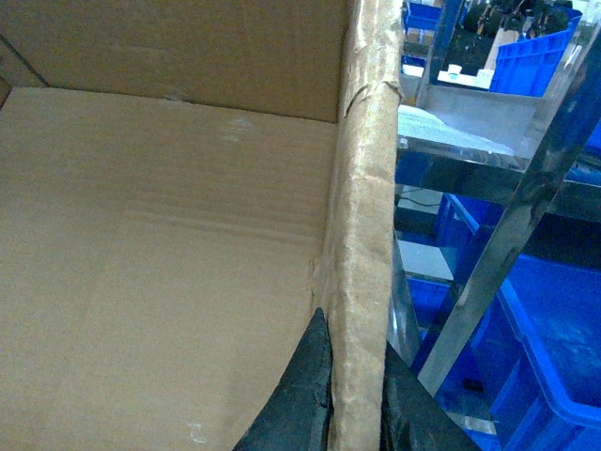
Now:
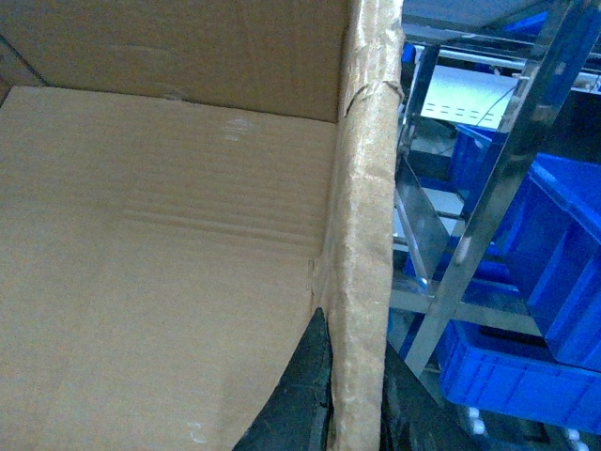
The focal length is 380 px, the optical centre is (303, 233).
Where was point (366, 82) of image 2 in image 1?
moved
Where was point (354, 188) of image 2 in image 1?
moved
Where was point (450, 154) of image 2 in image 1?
[435, 212]
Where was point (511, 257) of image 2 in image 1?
[480, 353]
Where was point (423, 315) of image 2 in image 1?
hidden
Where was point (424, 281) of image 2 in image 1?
hidden
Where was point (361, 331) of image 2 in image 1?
on the gripper
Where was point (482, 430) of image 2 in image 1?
out of view
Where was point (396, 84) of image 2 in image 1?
on the gripper
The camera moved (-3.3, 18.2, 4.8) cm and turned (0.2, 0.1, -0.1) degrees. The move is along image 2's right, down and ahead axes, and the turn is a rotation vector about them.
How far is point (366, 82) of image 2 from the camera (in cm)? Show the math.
In image 1: it moved, so can't triangulate
Depth ~ 9.3 cm
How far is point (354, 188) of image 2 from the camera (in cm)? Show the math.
In image 1: it moved, so can't triangulate
Depth ~ 8.1 cm
